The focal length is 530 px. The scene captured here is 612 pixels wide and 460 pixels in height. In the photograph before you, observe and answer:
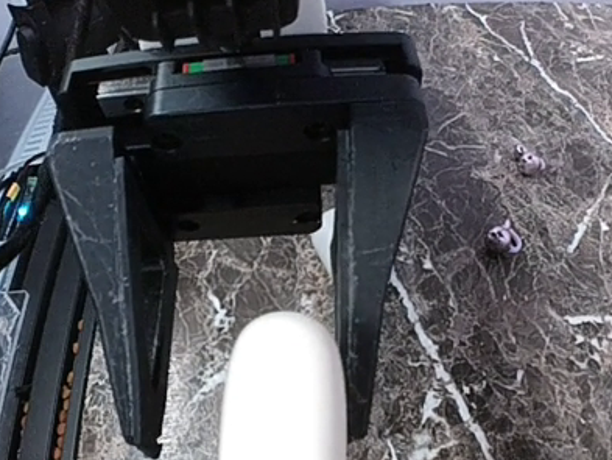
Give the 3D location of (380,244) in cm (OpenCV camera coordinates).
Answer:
(1.7, 0.3, 11.9)

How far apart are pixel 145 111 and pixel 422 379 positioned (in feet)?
0.730

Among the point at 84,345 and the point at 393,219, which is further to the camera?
the point at 84,345

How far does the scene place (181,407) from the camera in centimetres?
28.6

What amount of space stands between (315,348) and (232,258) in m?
0.263

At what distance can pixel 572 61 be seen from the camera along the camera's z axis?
0.481m

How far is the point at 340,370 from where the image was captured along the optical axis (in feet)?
0.316

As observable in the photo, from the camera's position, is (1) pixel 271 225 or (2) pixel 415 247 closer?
(1) pixel 271 225

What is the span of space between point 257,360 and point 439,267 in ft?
0.854

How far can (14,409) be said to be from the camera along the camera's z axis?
290 mm

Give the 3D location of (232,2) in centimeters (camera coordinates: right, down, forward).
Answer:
(-1.2, -4.0, 8.7)

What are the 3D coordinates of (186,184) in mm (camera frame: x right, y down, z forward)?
(-35, -13, 155)

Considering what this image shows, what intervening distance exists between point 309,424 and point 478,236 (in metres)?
0.290

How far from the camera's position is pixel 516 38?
51.4 centimetres

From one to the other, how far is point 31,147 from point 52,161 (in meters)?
0.394

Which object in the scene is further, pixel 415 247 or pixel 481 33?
pixel 481 33

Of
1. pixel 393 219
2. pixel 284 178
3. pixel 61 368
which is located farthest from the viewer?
pixel 61 368

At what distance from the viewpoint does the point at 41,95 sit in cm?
51.6

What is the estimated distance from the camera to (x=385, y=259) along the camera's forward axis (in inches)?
4.68

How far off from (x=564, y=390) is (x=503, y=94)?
0.278m

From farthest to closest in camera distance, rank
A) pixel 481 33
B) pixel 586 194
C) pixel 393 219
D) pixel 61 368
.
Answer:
pixel 481 33 > pixel 586 194 > pixel 61 368 > pixel 393 219

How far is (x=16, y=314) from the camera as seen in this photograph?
331mm

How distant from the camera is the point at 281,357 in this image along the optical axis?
0.093 meters
